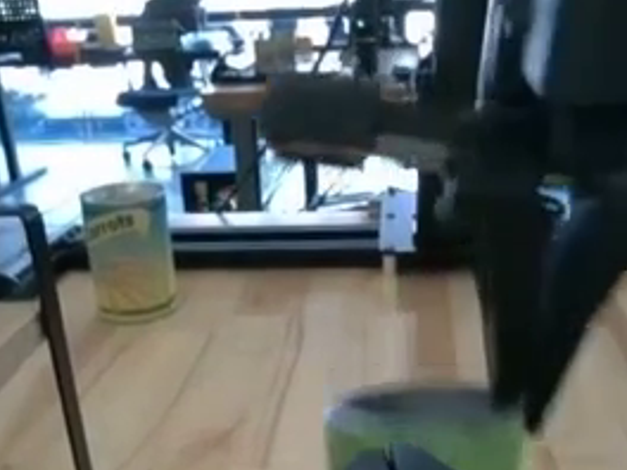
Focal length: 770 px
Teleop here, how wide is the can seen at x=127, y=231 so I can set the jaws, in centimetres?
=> Edge to edge, the can seen at x=127, y=231 spans 6.3 cm.
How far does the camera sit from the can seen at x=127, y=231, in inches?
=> The depth of the can seen at x=127, y=231 is 23.3 in.
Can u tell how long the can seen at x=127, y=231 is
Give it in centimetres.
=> Taking its longest dimension, the can seen at x=127, y=231 measures about 10.6 cm.
